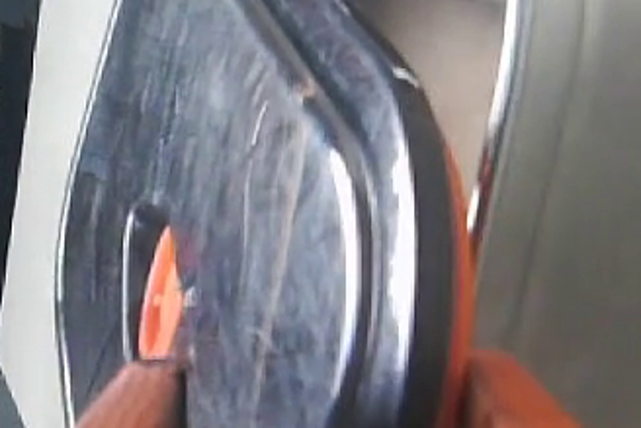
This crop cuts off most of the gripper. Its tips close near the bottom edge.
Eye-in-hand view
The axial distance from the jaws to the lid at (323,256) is 1.9 cm.
